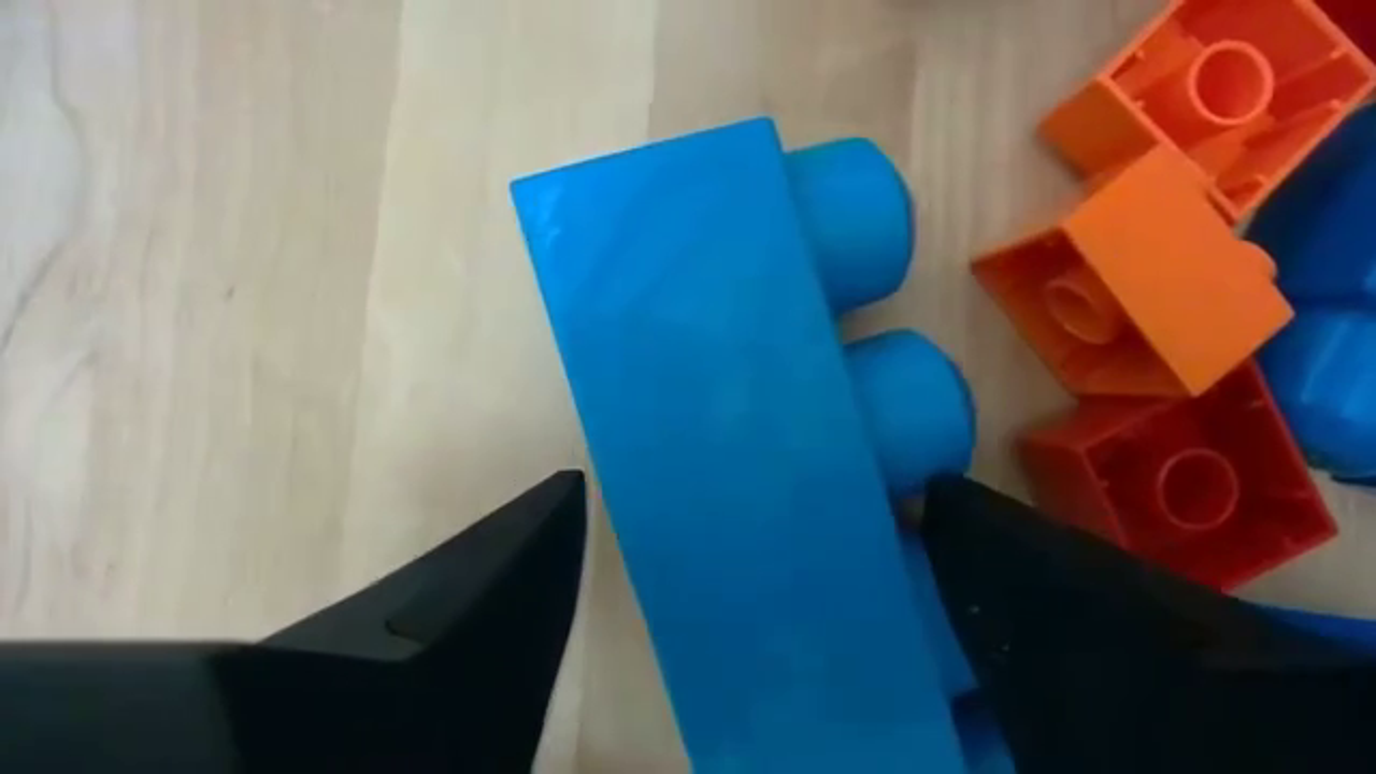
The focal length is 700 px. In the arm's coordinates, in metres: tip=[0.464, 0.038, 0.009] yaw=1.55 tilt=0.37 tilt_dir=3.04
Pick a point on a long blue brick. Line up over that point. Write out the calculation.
Long blue brick: pixel (710, 431)
Where the gripper would land: (758, 515)
Gap right in the picture ≈ -0.008 m
Gap up in the picture ≈ 0.014 m
Picture right, in the arm's axes = (cos(yaw), sin(yaw)) = (cos(1.55), sin(1.55)) = (0.021, 1.000)
Picture up, in the arm's axes = (-sin(yaw), cos(yaw)) = (-1.000, 0.021)
Move = gap right × picture right + gap up × picture up = -0.008 × (0.021, 1.000) + 0.014 × (-1.000, 0.021) = (-0.014, -0.008) m
Goal = tip + move = (0.464, 0.038) + (-0.014, -0.008) = (0.450, 0.030) m
Length of the move = √((-0.014)² + (-0.008)²) = 0.016 m
Lined up before moving (within 0.02 m)? 0.016 < 0.02, so yes
